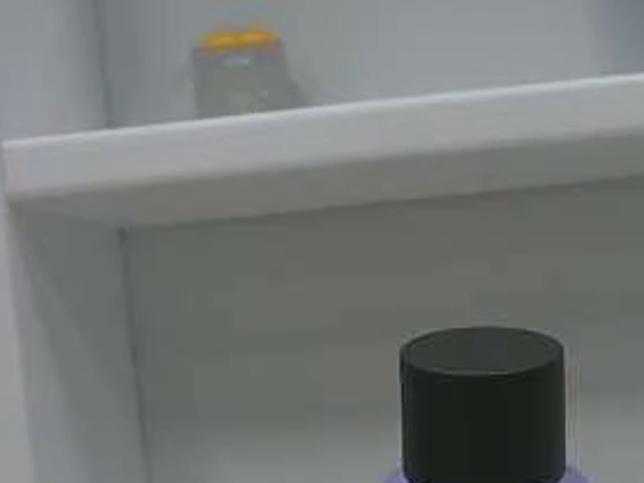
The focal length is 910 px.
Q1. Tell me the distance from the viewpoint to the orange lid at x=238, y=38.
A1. Around 327 millimeters.

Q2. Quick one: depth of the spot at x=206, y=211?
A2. Around 332 millimeters.

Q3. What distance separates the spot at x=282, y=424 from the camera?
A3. Around 351 millimeters.

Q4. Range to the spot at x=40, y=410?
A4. Around 275 millimeters.

